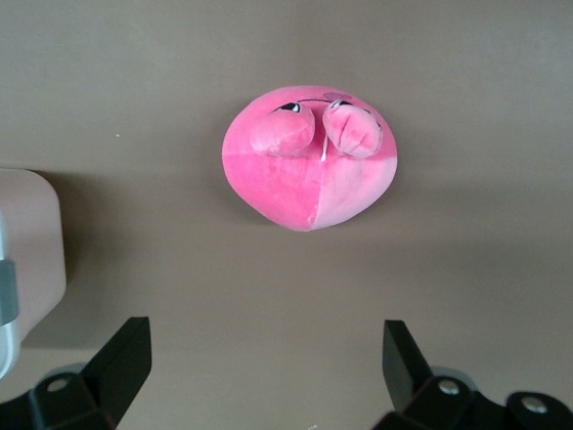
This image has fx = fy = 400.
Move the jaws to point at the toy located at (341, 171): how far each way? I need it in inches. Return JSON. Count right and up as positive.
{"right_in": 2.1, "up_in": 1.9}
